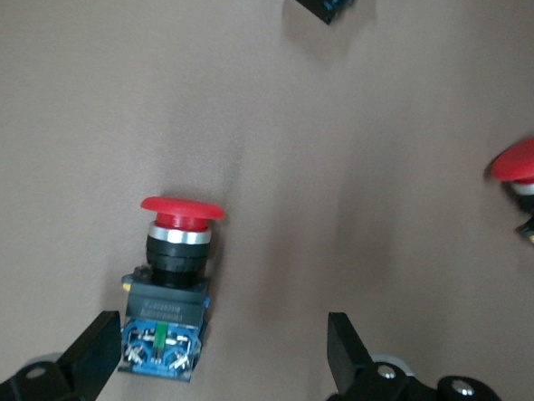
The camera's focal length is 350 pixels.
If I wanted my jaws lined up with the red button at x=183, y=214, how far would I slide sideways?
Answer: Left: 18 millimeters
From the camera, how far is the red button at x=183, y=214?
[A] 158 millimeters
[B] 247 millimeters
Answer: A
